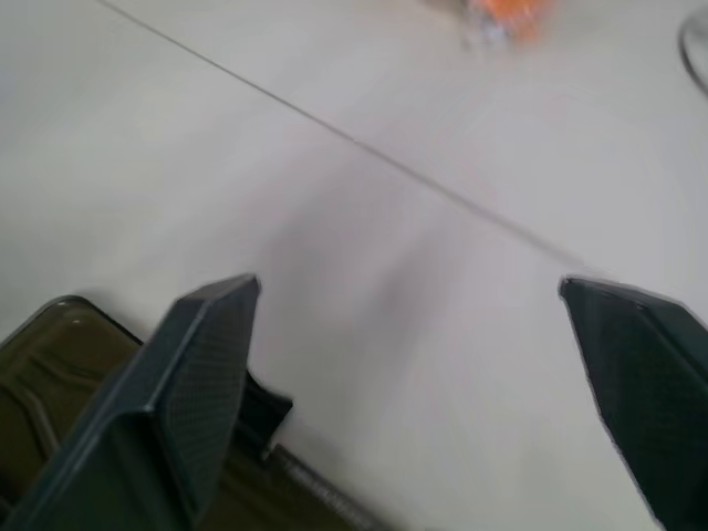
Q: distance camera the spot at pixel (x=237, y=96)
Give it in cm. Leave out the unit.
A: 29.8
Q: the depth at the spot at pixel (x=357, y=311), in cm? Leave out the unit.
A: 22.5
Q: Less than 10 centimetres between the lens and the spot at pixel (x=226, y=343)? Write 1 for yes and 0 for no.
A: 1
